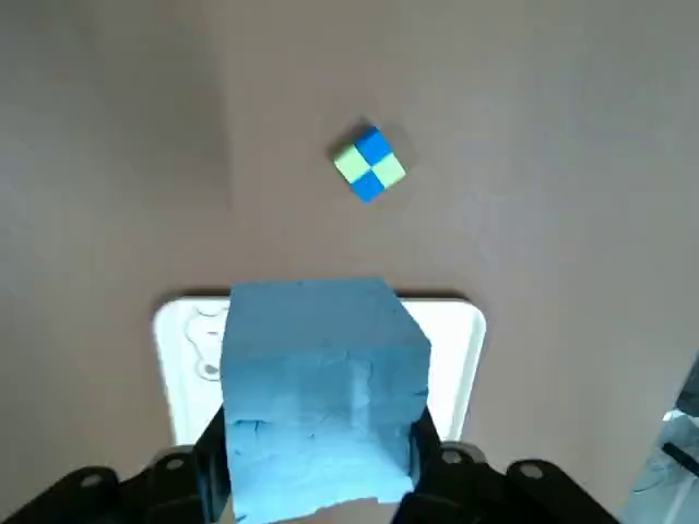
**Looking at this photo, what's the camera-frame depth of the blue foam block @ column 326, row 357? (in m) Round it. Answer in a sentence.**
Its depth is about 0.12 m.

